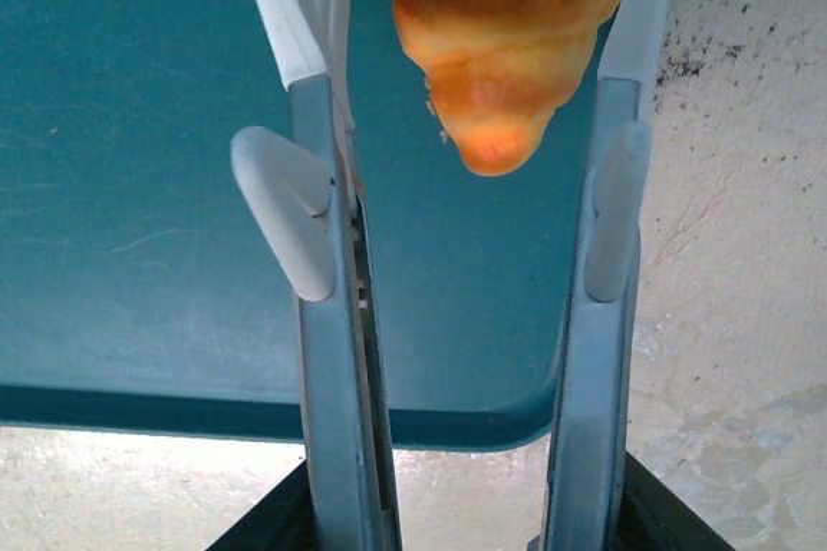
In a list sorted by increasing x-coordinate, would an object exactly at the image centre come after or before the teal tray at (148, 312)? Format: JSON -> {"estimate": "after"}
If the camera panned left, would the teal tray at (148, 312)'s distance from the centre of the view grow? Format: JSON -> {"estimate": "no"}
